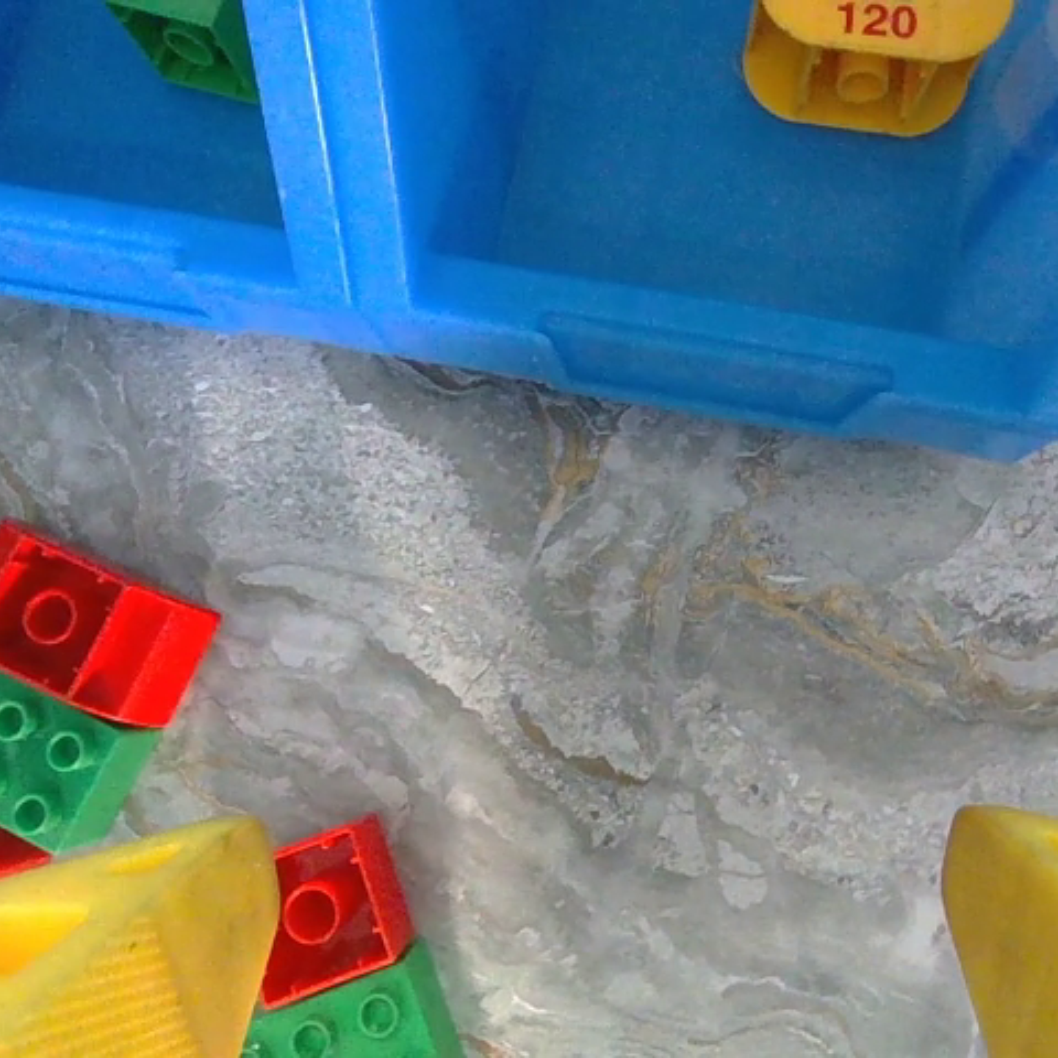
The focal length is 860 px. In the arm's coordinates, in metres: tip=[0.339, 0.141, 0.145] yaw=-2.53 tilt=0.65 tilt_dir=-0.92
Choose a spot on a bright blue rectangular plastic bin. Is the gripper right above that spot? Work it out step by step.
Bright blue rectangular plastic bin: at (534, 188)
Where the gripper would land: (628, 774)
Gap right in the picture ≈ -0.022 m
Gap up in the picture ≈ 0.161 m
Picture right, in the arm's axes = (cos(yaw), sin(yaw)) = (cos(-2.53), sin(-2.53)) = (-0.819, -0.574)
Picture up, in the arm's axes = (-sin(yaw), cos(yaw)) = (0.574, -0.819)
Move = gap right × picture right + gap up × picture up = -0.022 × (-0.819, -0.574) + 0.161 × (0.574, -0.819) = (0.110, -0.119) m
Goal = tip + move = (0.339, 0.141) + (0.110, -0.119) = (0.449, 0.022) m
Length of the move = √(0.110² + (-0.119)²) = 0.162 m
Lined up (within 0.02 m)? 0.162 ≥ 0.02, so no
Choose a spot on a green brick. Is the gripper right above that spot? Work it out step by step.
Green brick: at (42, 770)
Where the gripper would land: (628, 774)
Gap right in the picture ≈ -0.139 m
Gap up in the picture ≈ 0.005 m
Picture right, in the arm's axes = (cos(yaw), sin(yaw)) = (cos(-2.53), sin(-2.53)) = (-0.819, -0.574)
Picture up, in the arm's axes = (-sin(yaw), cos(yaw)) = (0.574, -0.819)
Move = gap right × picture right + gap up × picture up = -0.139 × (-0.819, -0.574) + 0.005 × (0.574, -0.819) = (0.117, 0.076) m
Goal = tip + move = (0.339, 0.141) + (0.117, 0.076) = (0.456, 0.217) m
Length of the move = √(0.117² + 0.076²) = 0.140 m
Lined up (within 0.02 m)? 0.140 ≥ 0.02, so no
